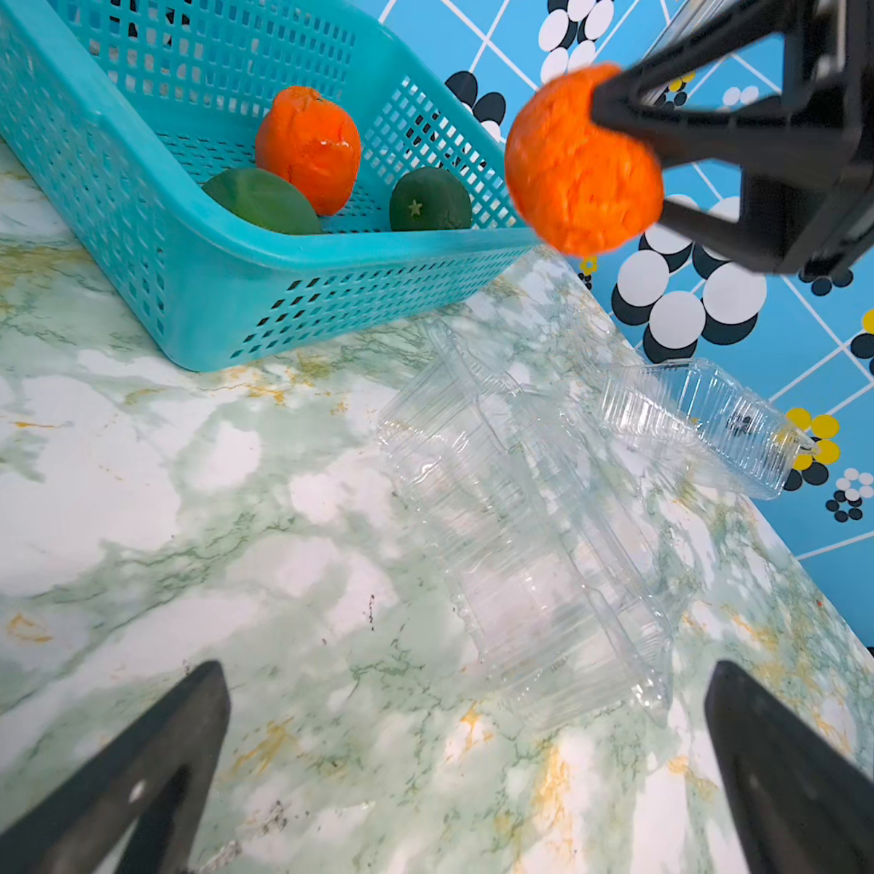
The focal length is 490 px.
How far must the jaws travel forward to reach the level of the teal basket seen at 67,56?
Something like 12.5 centimeters.
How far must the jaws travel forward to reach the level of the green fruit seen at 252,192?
Something like 20.1 centimeters.
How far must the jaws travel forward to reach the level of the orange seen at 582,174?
Something like 12.7 centimeters.
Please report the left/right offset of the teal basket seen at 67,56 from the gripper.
Maybe 12.5 centimeters left.
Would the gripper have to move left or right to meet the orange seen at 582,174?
It's right for the orange seen at 582,174.
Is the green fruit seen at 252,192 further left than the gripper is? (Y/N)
Y
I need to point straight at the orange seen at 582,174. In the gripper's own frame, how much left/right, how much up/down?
You'd move 4.4 centimeters right and 7.9 centimeters up.
